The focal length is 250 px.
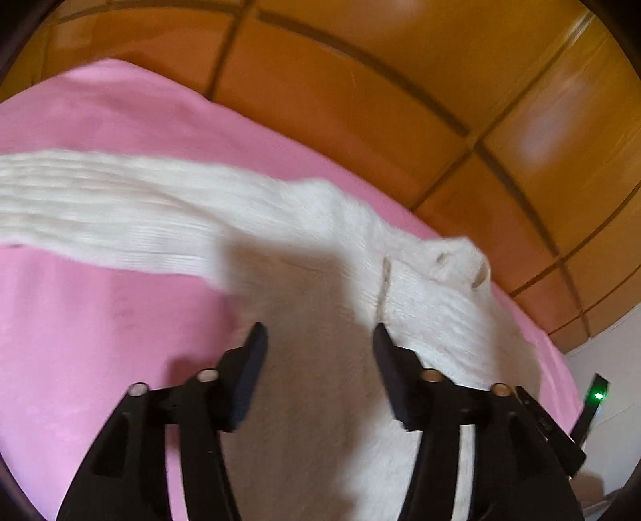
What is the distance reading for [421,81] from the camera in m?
0.233

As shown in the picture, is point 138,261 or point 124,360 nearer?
point 124,360

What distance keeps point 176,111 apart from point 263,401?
0.303m

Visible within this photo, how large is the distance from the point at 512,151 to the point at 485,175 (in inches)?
2.58

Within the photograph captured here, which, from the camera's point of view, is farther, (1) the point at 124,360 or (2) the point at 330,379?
(2) the point at 330,379

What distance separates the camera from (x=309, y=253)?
0.179m

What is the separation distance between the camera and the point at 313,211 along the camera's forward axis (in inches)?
8.11

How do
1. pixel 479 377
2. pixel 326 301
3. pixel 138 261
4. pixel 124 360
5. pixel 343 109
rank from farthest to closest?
pixel 343 109
pixel 479 377
pixel 326 301
pixel 138 261
pixel 124 360

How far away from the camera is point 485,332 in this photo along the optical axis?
25.4 centimetres

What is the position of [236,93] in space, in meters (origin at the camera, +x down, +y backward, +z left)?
(-0.248, -0.271, 0.118)

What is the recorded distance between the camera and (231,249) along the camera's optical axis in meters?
0.146

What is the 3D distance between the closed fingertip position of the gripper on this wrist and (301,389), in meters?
0.032

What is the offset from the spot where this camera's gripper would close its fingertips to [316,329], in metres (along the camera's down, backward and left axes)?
(0.001, -0.015, 0.002)

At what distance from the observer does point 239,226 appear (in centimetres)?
15.8

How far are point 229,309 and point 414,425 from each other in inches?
4.10

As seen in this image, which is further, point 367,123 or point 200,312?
point 367,123

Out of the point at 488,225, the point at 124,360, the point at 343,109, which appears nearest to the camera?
the point at 124,360

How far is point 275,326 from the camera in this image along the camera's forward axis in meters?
0.134

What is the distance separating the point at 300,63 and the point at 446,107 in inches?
7.99

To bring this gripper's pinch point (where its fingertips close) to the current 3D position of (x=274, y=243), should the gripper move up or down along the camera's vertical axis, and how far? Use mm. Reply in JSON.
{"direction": "up", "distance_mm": 52}

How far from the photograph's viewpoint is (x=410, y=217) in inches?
13.15

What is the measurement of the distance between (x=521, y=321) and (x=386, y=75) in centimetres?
56.6

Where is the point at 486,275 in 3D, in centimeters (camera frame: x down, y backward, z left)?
(0.9, -30.0, -24.0)

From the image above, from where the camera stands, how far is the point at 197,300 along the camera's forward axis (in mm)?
118

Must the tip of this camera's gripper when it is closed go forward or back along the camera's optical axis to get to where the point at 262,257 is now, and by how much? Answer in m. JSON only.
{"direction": "forward", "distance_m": 0.025}

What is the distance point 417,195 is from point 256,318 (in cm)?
32.8

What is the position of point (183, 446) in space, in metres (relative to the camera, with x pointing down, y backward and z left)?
(0.044, -0.042, 0.034)
